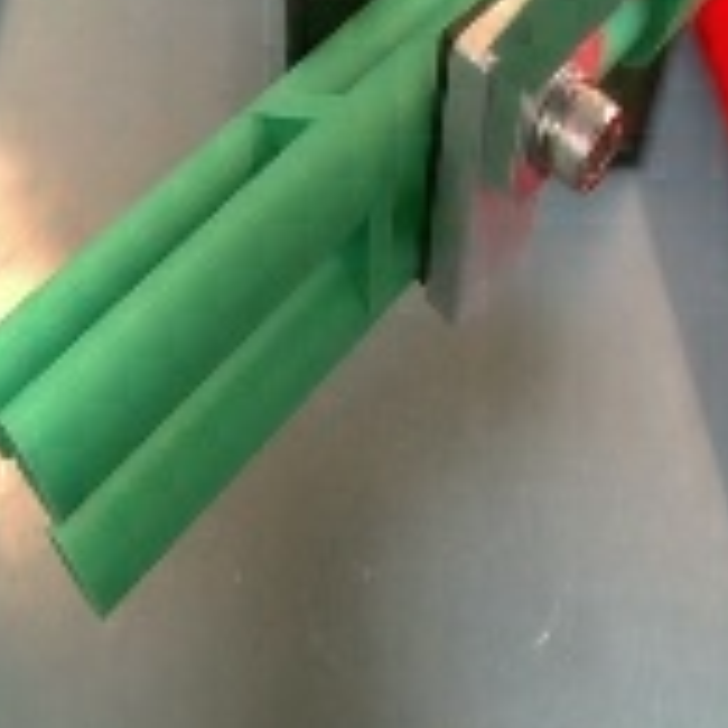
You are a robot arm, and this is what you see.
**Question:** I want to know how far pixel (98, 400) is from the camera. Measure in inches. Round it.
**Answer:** That's 4 inches.

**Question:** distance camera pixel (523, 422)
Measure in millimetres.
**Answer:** 240 millimetres, roughly.

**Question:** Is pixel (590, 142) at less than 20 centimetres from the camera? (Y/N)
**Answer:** Y.

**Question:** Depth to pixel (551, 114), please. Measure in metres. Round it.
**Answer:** It's 0.12 metres away.

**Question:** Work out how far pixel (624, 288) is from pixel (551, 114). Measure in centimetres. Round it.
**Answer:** Somewhere around 15 centimetres.

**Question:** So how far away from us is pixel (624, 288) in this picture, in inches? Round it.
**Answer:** Around 10 inches.

